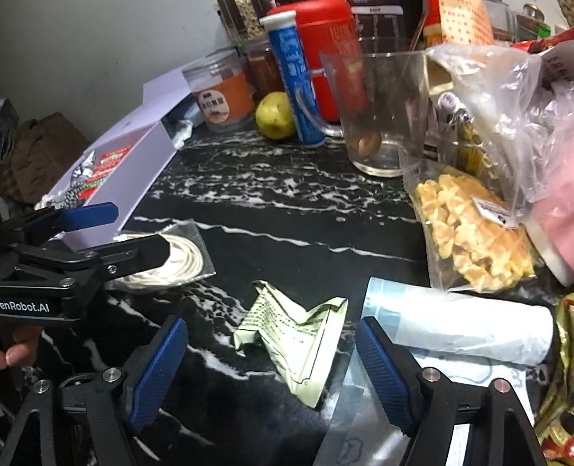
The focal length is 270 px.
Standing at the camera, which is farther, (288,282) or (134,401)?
(288,282)

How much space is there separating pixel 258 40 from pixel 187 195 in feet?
0.734

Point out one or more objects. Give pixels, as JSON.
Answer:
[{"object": "glass mug", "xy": [378, 112]}]

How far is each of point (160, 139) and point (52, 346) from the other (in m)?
0.306

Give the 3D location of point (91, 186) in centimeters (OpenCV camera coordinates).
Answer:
(-24.3, -6.2, 27.1)

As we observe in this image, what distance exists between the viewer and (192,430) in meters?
0.120

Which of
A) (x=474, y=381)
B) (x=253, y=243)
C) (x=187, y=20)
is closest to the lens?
(x=474, y=381)

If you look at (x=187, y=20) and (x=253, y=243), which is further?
(x=187, y=20)

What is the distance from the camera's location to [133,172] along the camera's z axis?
0.296 meters

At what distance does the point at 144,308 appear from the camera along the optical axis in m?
0.191

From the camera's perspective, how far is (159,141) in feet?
1.112

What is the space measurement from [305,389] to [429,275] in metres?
0.103

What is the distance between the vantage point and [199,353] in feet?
0.510

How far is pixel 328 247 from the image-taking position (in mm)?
188

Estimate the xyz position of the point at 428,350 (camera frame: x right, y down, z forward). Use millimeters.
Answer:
(76, 61, 120)

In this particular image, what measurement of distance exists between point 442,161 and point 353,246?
0.313ft

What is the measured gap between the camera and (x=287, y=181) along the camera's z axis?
0.825 ft

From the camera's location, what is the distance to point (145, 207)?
0.293 metres
